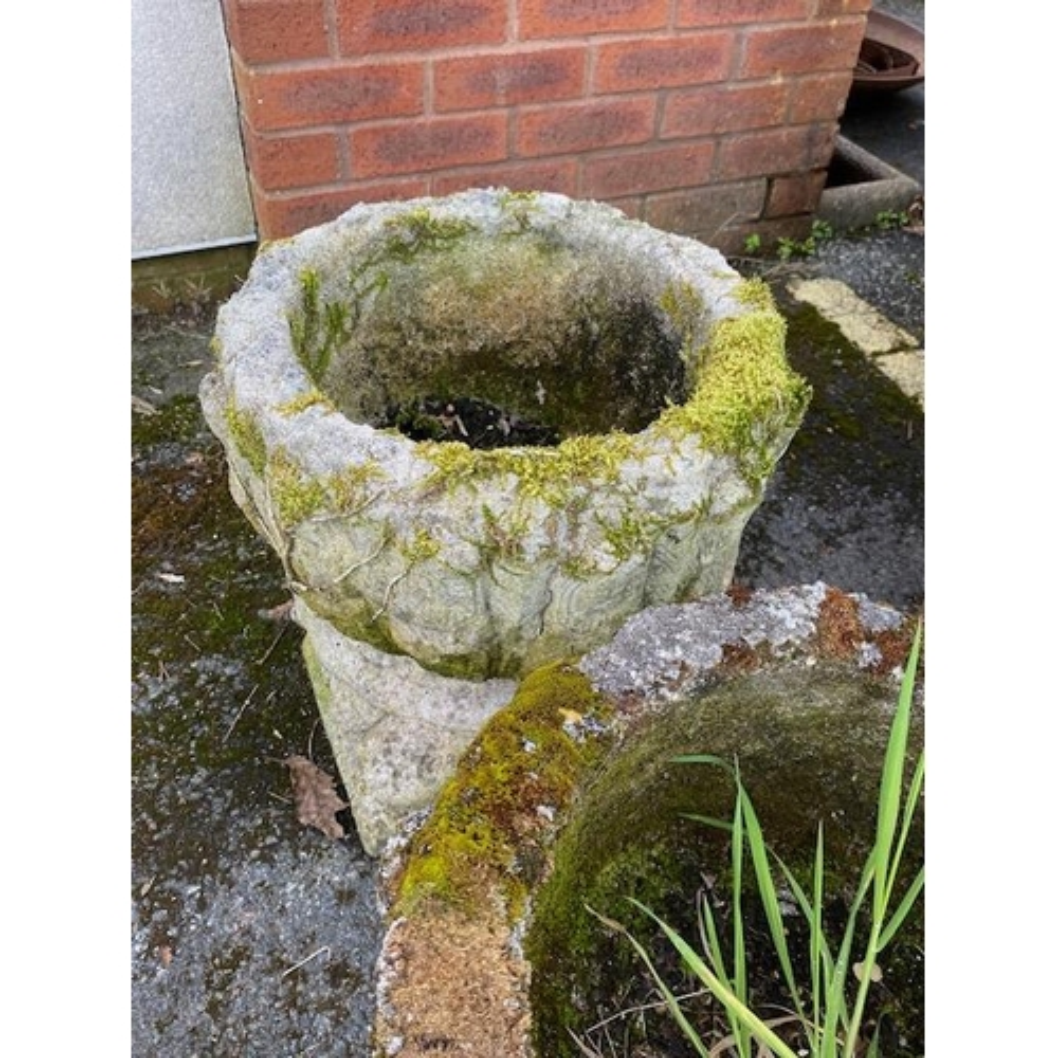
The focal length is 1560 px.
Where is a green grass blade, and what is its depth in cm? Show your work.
Position in the image: (894, 779)
Edge pixels: (874, 919), (919, 625)
Span in pixels = √((919 - 874)² + (919 - 625)²) = 297 px
True span ≈ 16.5 cm
Depth = focal length · true span / span in pixels = 1560 · 16.5 / 297 = 86.7 cm
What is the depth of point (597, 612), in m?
1.026
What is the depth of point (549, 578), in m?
0.995
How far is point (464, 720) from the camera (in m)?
1.171
